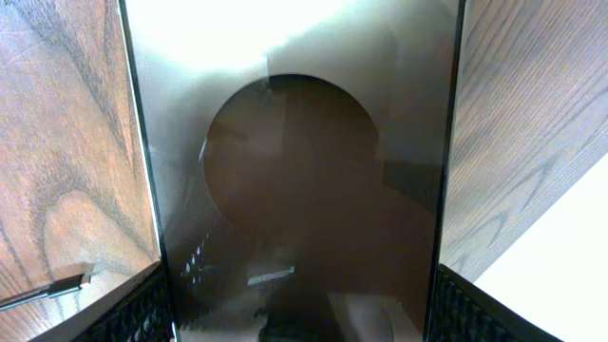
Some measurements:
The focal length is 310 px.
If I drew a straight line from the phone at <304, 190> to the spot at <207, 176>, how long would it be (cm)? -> Around 2.5 cm
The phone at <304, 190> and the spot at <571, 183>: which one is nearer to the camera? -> The phone at <304, 190>
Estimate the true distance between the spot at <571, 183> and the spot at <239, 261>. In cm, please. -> Around 51.0 cm
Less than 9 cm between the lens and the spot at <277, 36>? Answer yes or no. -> Yes
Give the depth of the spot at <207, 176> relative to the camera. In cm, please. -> Around 7.8 cm
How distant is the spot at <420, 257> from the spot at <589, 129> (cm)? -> Around 38.6 cm
